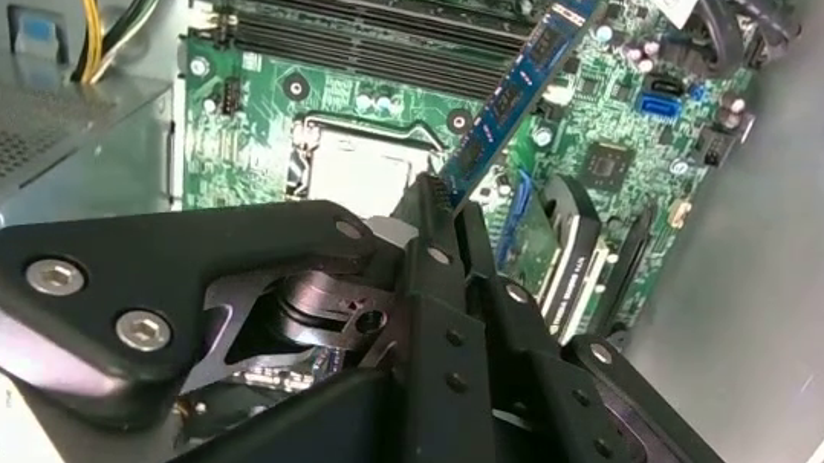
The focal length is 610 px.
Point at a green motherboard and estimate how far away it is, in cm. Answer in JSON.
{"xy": [338, 93], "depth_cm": 27.3}
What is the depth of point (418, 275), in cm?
11.9
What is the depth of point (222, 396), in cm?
29.2
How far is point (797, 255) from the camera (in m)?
0.222
